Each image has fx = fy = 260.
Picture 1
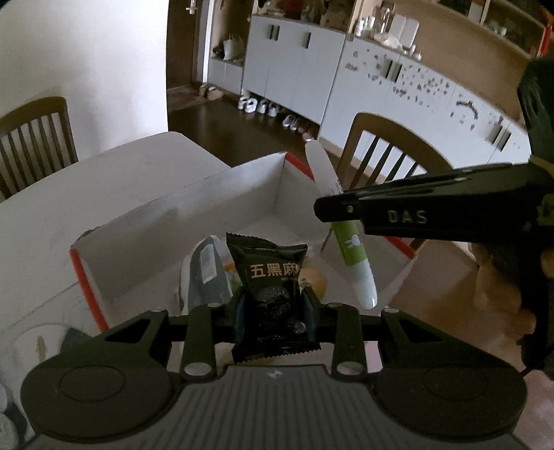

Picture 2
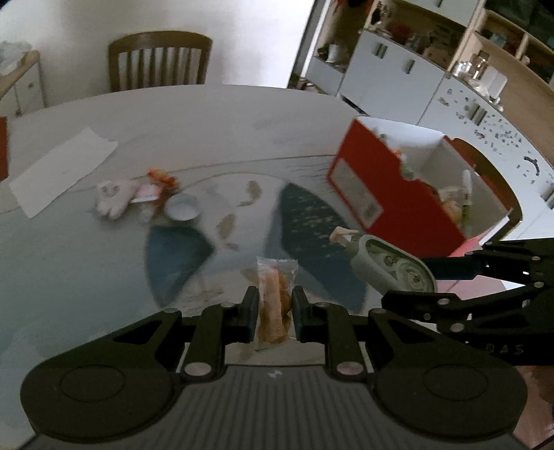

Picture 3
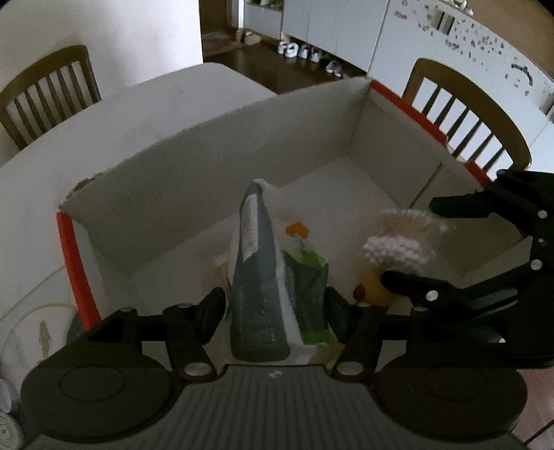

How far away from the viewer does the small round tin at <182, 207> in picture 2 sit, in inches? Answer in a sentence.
Measured from the camera, the small round tin at <182, 207> in picture 2 is 10.7 inches away.

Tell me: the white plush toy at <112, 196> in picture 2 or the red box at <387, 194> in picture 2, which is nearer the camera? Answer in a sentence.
Of the white plush toy at <112, 196> in picture 2 and the red box at <387, 194> in picture 2, the shallower in depth is the white plush toy.

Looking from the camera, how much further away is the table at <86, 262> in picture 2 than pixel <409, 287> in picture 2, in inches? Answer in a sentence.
The depth offset of the table at <86, 262> in picture 2 relative to pixel <409, 287> in picture 2 is 1.7 inches.

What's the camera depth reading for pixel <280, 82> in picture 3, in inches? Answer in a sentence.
Relative to the camera, pixel <280, 82> in picture 3 sits at a depth of 68.7 inches.

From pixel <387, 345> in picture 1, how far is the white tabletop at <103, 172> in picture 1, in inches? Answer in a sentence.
Measured point to point, pixel <387, 345> in picture 1 and the white tabletop at <103, 172> in picture 1 are 20.1 inches apart.

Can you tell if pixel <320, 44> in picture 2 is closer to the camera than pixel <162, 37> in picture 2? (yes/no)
No

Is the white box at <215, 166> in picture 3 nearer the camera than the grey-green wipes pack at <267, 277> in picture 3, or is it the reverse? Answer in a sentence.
From the camera's viewpoint, the closer of the white box at <215, 166> in picture 3 and the grey-green wipes pack at <267, 277> in picture 3 is the grey-green wipes pack.

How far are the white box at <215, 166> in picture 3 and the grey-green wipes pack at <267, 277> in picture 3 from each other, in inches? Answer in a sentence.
From the white box at <215, 166> in picture 3 to the grey-green wipes pack at <267, 277> in picture 3 it is 4.1 inches.

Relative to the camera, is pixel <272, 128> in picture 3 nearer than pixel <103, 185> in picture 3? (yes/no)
No

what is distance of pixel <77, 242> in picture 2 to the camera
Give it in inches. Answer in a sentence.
The camera sees pixel <77, 242> in picture 2 at a depth of 8.5 inches.

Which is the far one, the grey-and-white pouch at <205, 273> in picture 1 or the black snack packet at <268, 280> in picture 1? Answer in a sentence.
Of the grey-and-white pouch at <205, 273> in picture 1 and the black snack packet at <268, 280> in picture 1, the one with the larger depth is the grey-and-white pouch.

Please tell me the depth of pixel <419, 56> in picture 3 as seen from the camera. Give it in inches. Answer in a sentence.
The z-distance from the camera to pixel <419, 56> in picture 3 is 46.6 inches.

